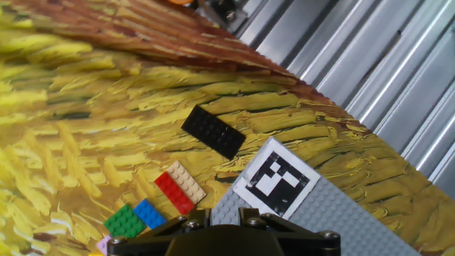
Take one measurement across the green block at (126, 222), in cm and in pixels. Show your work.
Real size ≈ 3.2 cm
Edge pixels: (112, 235), (136, 215)
Apparent size = √((136 − 112)² + (235 − 215)²) = 31 px
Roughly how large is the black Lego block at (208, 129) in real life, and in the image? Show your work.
Real size ≈ 6.3 cm
Edge pixels: (189, 116), (239, 149)
Apparent size = √((239 − 189)² + (149 − 116)²) = 60 px
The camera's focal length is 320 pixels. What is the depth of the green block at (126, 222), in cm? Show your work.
Depth = focal length × real size ÷ apparent size = 320 × 3.2 ÷ 31 = 33.0 cm
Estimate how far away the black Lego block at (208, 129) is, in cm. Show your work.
Depth = focal length × real size ÷ apparent size = 320 × 6.3 ÷ 60 = 33.6 cm
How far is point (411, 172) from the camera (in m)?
0.346
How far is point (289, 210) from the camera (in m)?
0.339
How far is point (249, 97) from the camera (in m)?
0.342
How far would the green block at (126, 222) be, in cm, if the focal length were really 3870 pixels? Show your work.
Depth = focal length × real size ÷ apparent size = 3870 × 3.2 ÷ 31 = 399.5 cm
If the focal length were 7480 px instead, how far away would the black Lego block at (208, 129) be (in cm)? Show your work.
Depth = focal length × real size ÷ apparent size = 7480 × 6.3 ÷ 60 = 785.4 cm
